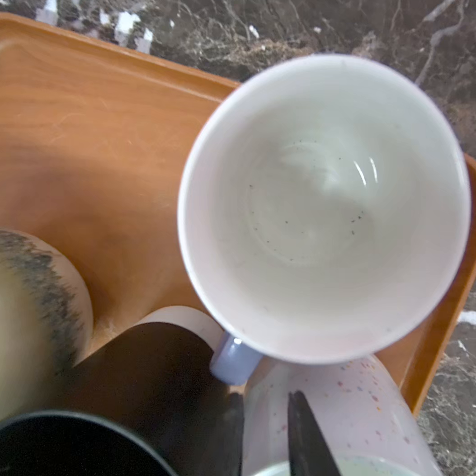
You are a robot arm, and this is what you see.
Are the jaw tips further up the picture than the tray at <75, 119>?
No.
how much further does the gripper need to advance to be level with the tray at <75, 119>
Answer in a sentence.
The axial distance from the jaws to the tray at <75, 119> is 12.7 centimeters.
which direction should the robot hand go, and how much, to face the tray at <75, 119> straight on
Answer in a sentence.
You point straight at the tray at <75, 119> after moving 10.8 centimeters to the left and 6.4 centimeters up.
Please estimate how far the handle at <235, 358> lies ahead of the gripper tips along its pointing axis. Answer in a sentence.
The forward offset of the handle at <235, 358> from the gripper's fingertips along the gripper's axis is 2.3 centimeters.
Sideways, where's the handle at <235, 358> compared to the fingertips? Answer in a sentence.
Relative to the jaws, the side-to-side position of the handle at <235, 358> is 1.0 centimeters to the left.
